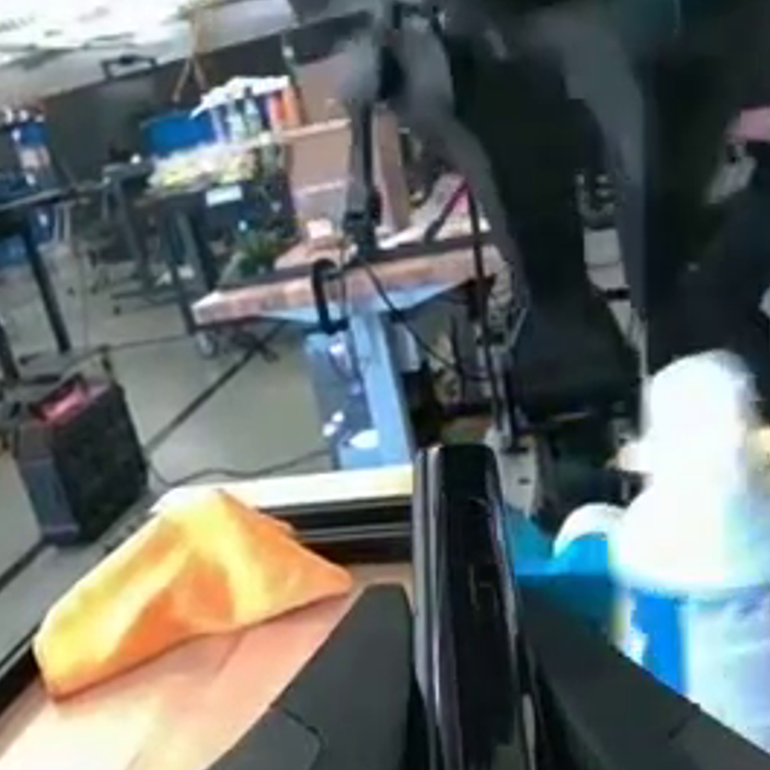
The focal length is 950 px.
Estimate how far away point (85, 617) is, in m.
0.640
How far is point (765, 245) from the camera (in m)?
2.268
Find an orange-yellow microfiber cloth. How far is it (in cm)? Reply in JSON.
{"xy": [213, 570], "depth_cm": 65.8}
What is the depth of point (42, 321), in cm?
490.7
